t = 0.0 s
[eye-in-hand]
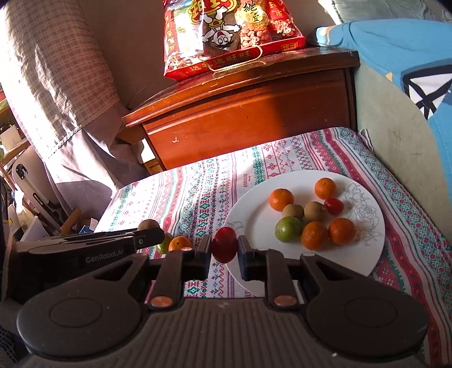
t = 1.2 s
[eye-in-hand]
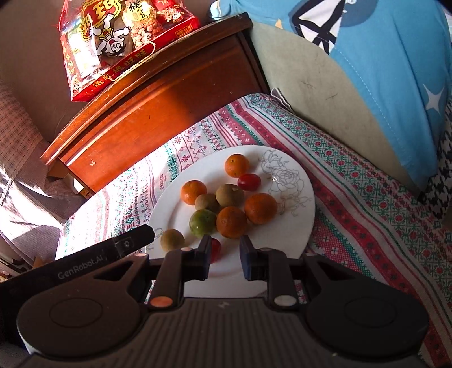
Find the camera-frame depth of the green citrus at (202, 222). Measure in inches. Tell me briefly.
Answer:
Around 8.2 in.
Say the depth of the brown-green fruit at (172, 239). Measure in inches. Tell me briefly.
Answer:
8.0 in from the camera.
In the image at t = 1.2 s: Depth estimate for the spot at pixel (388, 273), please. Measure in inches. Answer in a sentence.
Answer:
It's 4.8 in away.
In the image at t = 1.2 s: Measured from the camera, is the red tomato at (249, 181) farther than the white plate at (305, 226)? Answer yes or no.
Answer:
Yes
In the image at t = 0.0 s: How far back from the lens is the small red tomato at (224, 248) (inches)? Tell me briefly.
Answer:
Around 5.1 in.
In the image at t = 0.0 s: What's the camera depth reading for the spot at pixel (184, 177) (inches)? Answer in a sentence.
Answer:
It's roughly 17.2 in from the lens.
